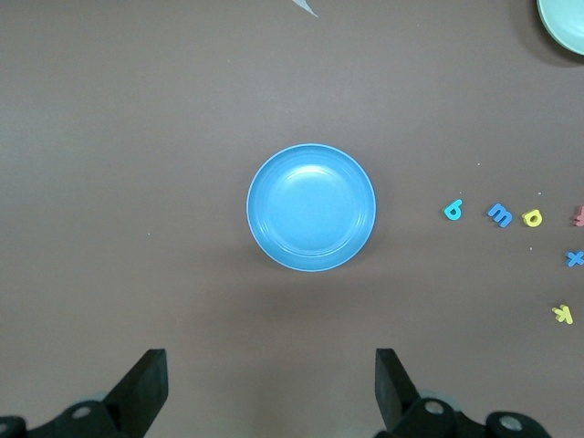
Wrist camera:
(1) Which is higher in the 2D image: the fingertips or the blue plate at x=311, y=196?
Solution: The blue plate at x=311, y=196 is higher in the 2D image.
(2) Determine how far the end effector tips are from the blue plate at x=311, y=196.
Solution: The gap is 16.1 in.
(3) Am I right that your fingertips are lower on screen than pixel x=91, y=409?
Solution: No.
